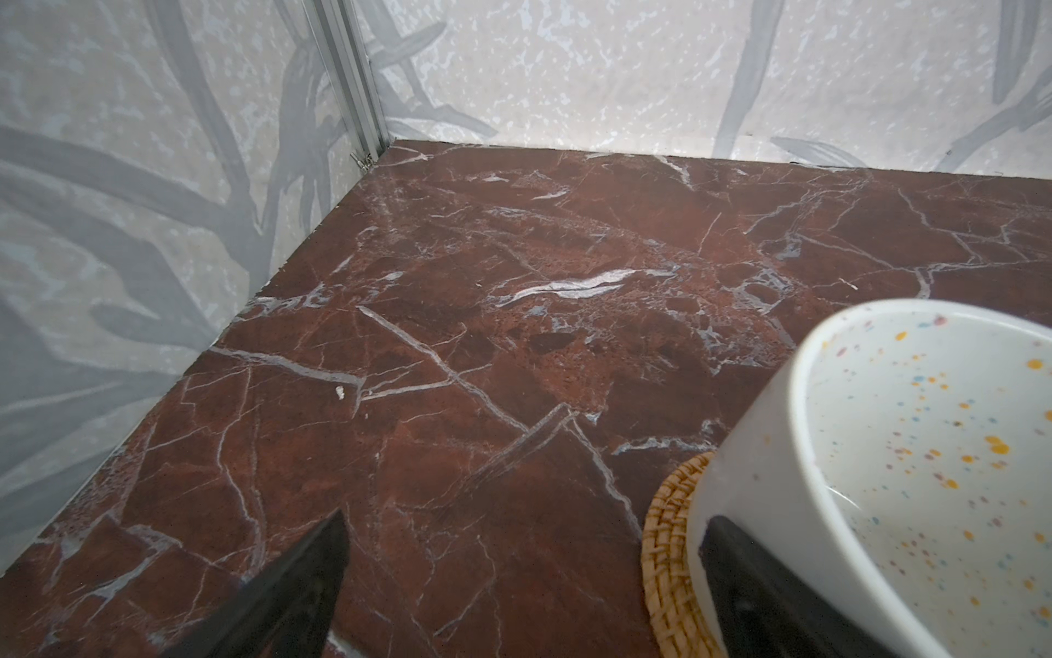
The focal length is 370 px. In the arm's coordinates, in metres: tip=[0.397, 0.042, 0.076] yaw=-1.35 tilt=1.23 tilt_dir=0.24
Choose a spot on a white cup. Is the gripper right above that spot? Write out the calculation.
White cup: pixel (910, 454)
Going straight down, the gripper lands at: (529, 597)
Error right in the picture ~ 0.127 m
Error up in the picture ~ 0.026 m
Picture right, in the arm's axes = (cos(yaw), sin(yaw)) = (cos(-1.35), sin(-1.35)) = (0.219, -0.976)
Picture up, in the arm's axes = (-sin(yaw), cos(yaw)) = (0.976, 0.219)
Move = error right * picture right + error up * picture up = 0.127 * (0.219, -0.976) + 0.026 * (0.976, 0.219) = (0.053, -0.118) m
New position = tip + move = (0.397, 0.042) + (0.053, -0.118) = (0.450, -0.076) m
Distance to move = sqrt(0.053**2 + (-0.118)**2) = 0.129 m
Lined up (within 0.02 m)? 0.129 >= 0.02, so no
